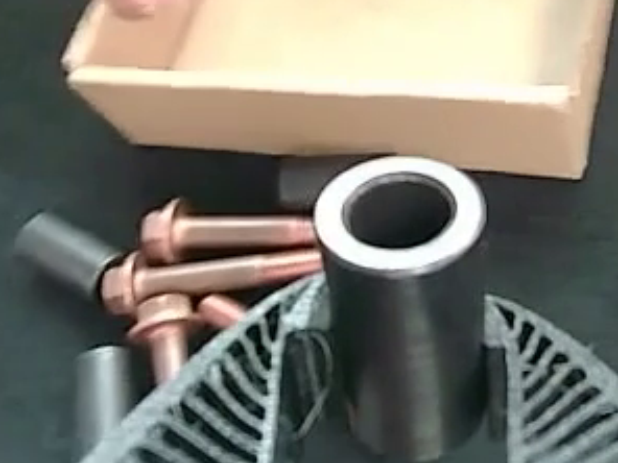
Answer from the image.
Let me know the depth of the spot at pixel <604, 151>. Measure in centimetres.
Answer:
27.5 centimetres
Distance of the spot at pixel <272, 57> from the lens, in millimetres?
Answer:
329 millimetres
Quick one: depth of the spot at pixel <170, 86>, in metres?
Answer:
0.282 metres
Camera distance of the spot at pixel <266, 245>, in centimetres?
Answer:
28.9 centimetres
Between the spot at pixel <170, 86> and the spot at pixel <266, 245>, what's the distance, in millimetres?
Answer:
54 millimetres
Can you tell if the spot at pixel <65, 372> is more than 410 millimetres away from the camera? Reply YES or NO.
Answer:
NO
